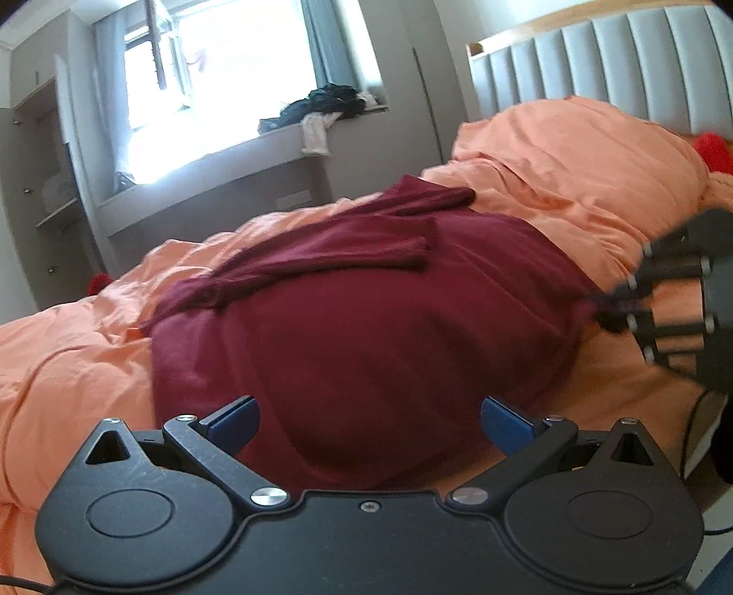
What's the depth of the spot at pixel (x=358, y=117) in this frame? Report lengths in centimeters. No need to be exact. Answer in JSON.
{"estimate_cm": 172}
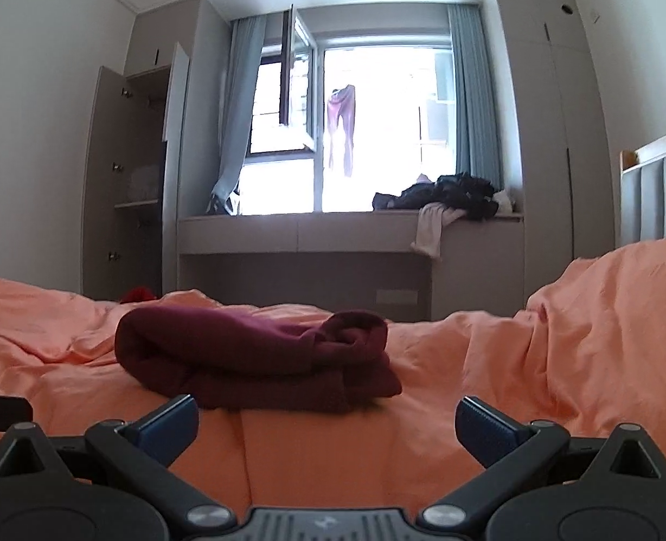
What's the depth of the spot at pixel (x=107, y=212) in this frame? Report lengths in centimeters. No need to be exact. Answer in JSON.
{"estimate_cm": 212}
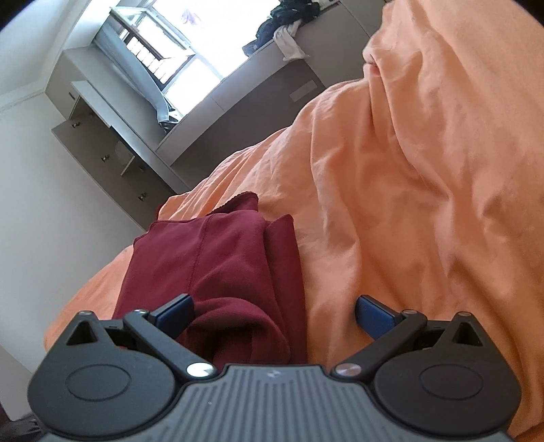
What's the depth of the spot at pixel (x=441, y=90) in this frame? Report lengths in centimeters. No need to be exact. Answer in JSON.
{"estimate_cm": 16}
